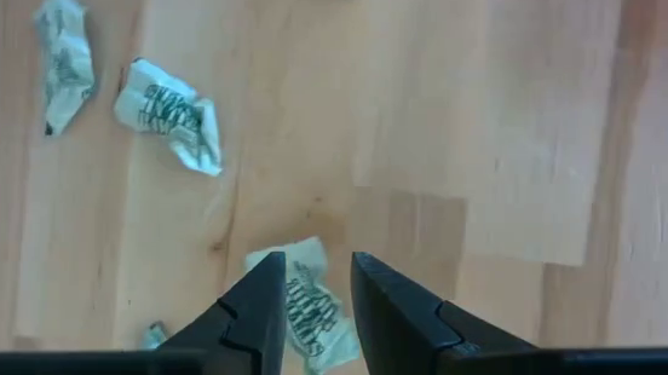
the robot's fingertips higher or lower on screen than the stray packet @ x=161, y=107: lower
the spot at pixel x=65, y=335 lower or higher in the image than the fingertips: lower
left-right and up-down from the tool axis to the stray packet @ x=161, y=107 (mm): left by 58, then up by 39
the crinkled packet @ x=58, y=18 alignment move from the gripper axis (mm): left by 99, then up by 71
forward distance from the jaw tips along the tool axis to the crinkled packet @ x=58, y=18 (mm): 69
